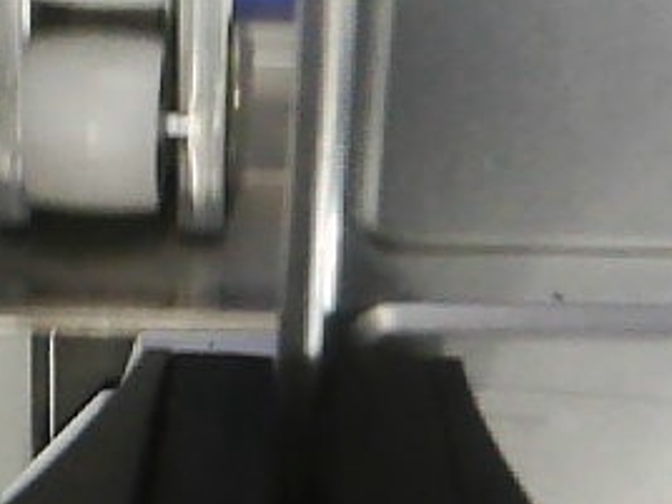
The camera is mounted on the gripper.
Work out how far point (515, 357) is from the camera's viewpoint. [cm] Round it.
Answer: In this image, the depth of point (515, 357) is roughly 13 cm.
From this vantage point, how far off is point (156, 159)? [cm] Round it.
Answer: In this image, the depth of point (156, 159) is roughly 22 cm.
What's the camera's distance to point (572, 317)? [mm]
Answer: In this image, the depth of point (572, 317) is roughly 133 mm.
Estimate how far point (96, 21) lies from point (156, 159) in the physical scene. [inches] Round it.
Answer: The segment joining point (156, 159) and point (96, 21) has a length of 1 in.
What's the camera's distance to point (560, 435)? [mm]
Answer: In camera coordinates, point (560, 435) has a depth of 140 mm.
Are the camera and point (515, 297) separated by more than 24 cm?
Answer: no
